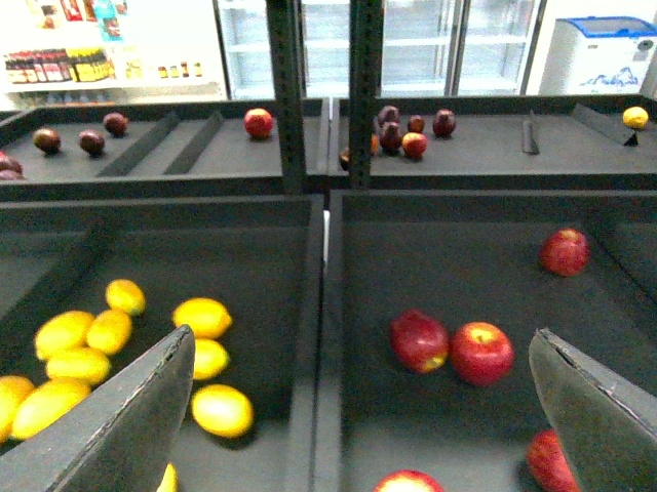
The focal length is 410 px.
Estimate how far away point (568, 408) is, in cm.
8.6
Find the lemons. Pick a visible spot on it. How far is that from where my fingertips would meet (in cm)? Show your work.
Where the fingertips would meet: pixel (360, 342), depth ≈ 10.0 cm
Lemons: pixel (202, 317), depth ≈ 61.6 cm
Ahead = object depth - fingertip depth = 61.6 - 10.0 = 51.6 cm
Right of the fingertips ≈ -19.8 cm
Down from the fingertips ≈ 7.8 cm
Total distance = √(ahead² + right² + down²) = √(51.6² + (-19.8)² + 7.8²) = 55.8 cm
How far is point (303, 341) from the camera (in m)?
0.54
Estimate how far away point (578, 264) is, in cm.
72.1
